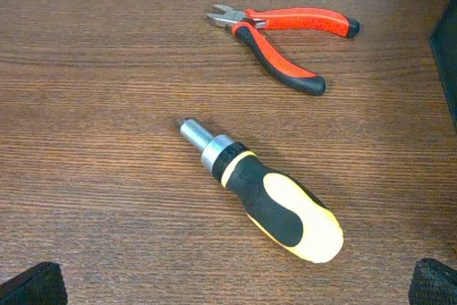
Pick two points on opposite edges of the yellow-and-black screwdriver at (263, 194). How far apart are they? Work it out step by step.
Real size ≈ 11.2 cm
Endpoints: (180, 129), (338, 252)
Size in pixels = √((338 - 180)² + (252 - 129)²) = 200 px
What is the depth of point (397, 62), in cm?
25.7
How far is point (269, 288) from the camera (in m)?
0.18
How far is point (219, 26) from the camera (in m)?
0.28
